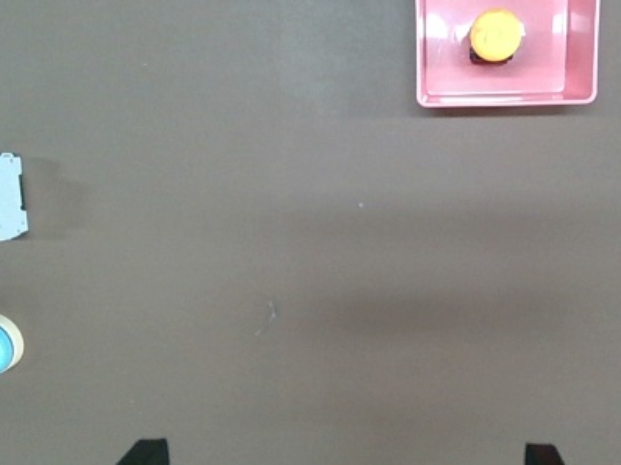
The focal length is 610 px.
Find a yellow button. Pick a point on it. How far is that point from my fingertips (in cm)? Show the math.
Where the fingertips would meet: pixel (352, 459), depth ≈ 16.4 cm
Yellow button: pixel (498, 30), depth ≈ 45.6 cm
Forward = object depth - fingertip depth = 45.6 - 16.4 = 29.2 cm
Right of the fingertips ≈ 9.1 cm
Down from the fingertips ≈ -21.8 cm
Distance = √(forward² + right² + down²) = √(29.2² + 9.1² + (-21.8)²) = 37.6 cm
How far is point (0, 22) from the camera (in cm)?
54.9
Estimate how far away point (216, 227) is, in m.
0.585
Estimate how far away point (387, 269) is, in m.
0.590
